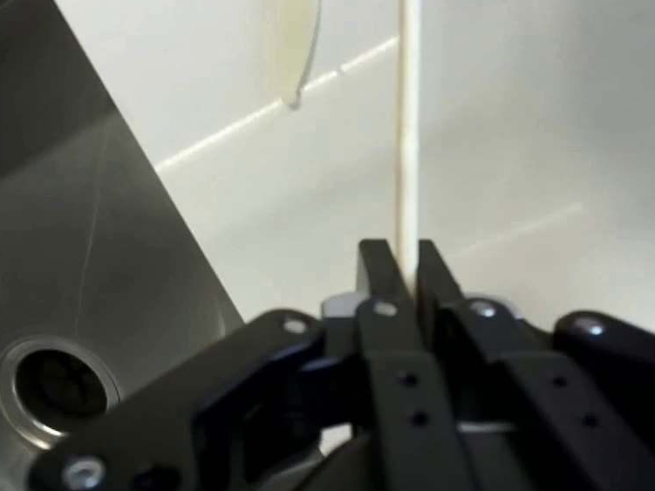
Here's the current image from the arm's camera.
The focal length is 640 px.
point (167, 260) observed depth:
50.6 centimetres.
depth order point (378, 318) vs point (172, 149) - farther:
Point (172, 149).
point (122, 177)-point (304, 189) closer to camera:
Point (304, 189).
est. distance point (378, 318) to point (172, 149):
17.9 centimetres.
